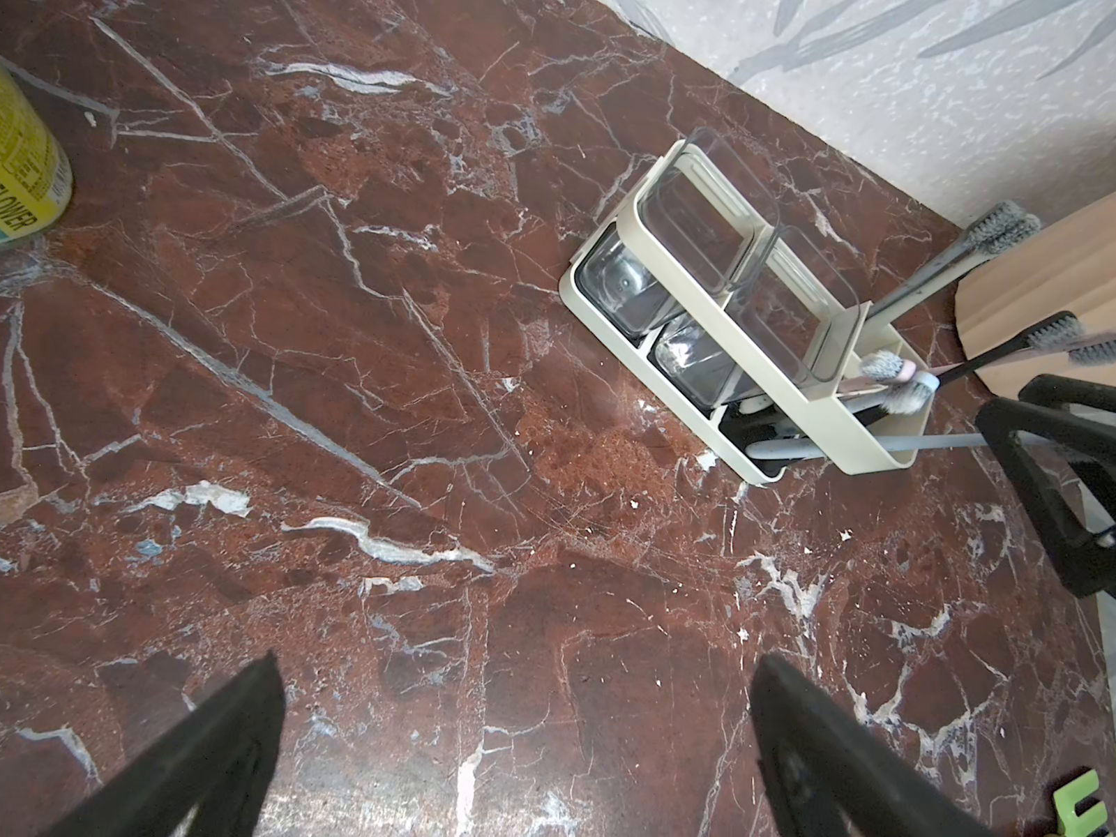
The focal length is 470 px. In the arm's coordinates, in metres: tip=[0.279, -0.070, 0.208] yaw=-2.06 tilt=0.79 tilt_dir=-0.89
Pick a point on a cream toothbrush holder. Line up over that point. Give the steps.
Cream toothbrush holder: at (804, 393)
Going straight down, the gripper lands at: (392, 589)
Gap right in the picture ~ 0.225 m
Gap up in the picture ~ 0.106 m
Picture right, in the arm's axes = (cos(yaw), sin(yaw)) = (cos(-2.06), sin(-2.06)) = (-0.470, -0.883)
Picture up, in the arm's axes = (-sin(yaw), cos(yaw)) = (0.883, -0.470)
Move = gap right * picture right + gap up * picture up = 0.225 * (-0.470, -0.883) + 0.106 * (0.883, -0.470) = (-0.012, -0.248) m
Goal = tip + move = (0.279, -0.070) + (-0.012, -0.248) = (0.267, -0.318) m
Length of the move = sqrt((-0.012)**2 + (-0.248)**2) = 0.248 m
Lined up to begin with (within 0.02 m)? 0.248 >= 0.02, so no
